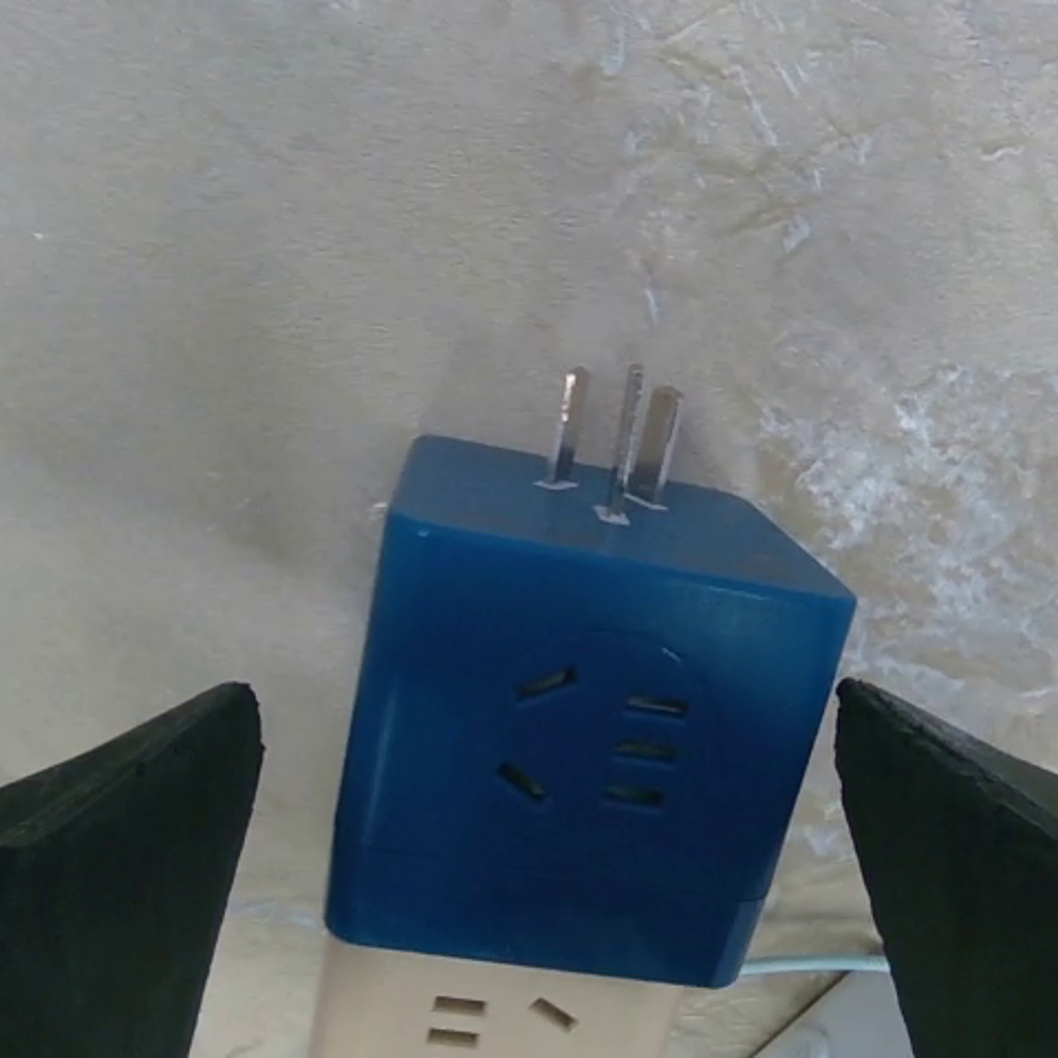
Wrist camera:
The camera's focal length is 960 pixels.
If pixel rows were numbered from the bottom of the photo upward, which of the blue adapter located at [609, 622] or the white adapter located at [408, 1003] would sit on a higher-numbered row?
The blue adapter
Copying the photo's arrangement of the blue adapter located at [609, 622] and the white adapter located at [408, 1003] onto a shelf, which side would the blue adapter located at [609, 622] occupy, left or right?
Right
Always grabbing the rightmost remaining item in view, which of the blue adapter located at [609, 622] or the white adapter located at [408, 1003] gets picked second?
The white adapter
